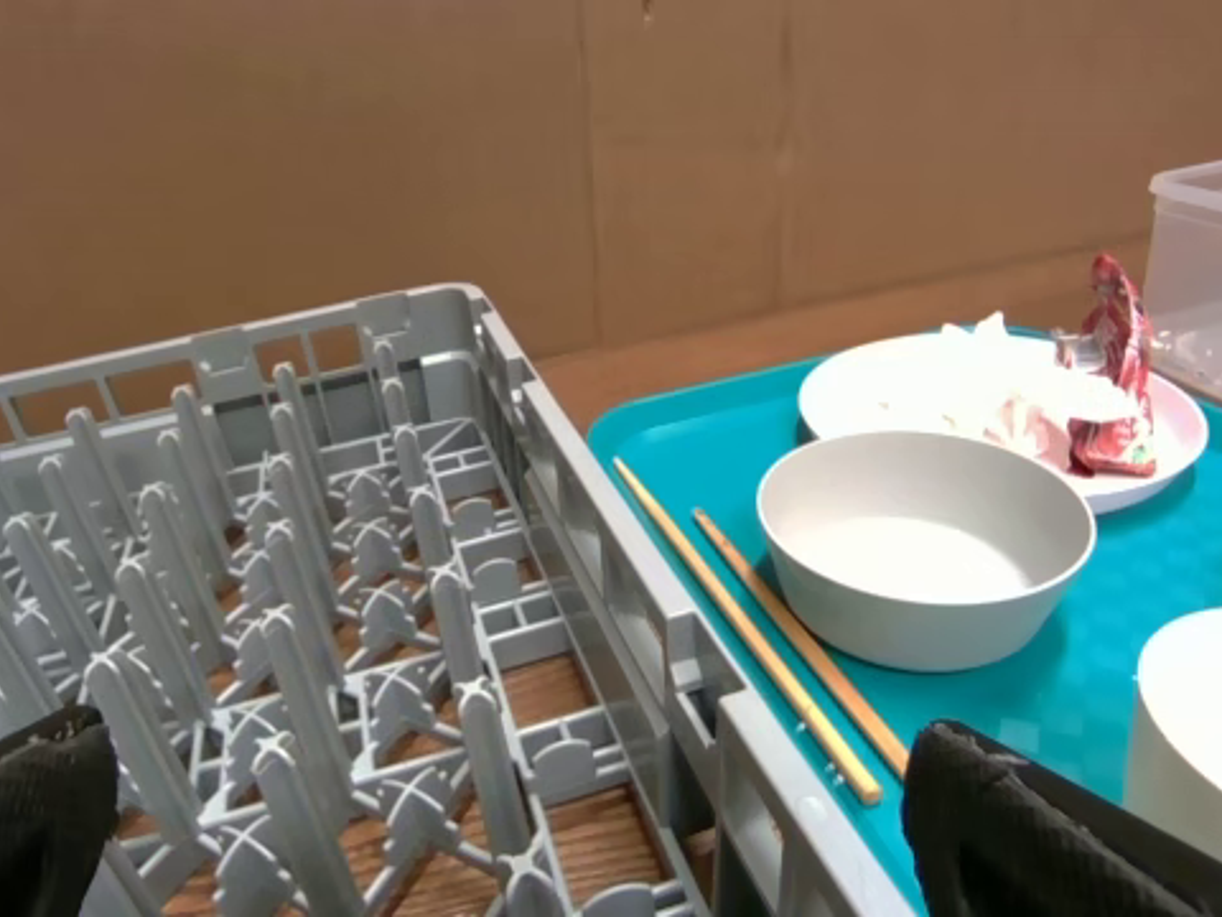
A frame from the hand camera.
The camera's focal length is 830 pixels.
The range from the camera to the white bowl at (927, 531) is 36.6 centimetres.
The true width of the white bowl at (927, 531) is 11.1 centimetres.
